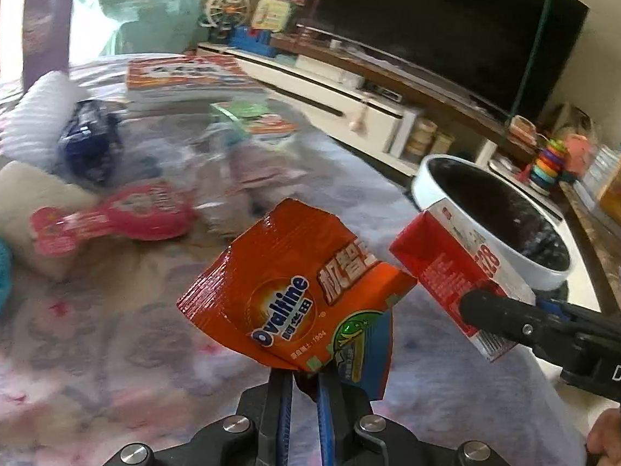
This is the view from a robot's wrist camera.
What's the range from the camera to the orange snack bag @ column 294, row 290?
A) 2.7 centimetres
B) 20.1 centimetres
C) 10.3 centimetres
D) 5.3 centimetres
C
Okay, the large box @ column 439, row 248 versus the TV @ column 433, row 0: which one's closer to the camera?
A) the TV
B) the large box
B
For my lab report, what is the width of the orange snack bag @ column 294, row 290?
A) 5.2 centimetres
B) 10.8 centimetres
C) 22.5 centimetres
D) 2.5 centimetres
A
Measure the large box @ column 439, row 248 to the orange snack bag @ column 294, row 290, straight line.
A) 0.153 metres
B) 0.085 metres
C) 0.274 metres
B
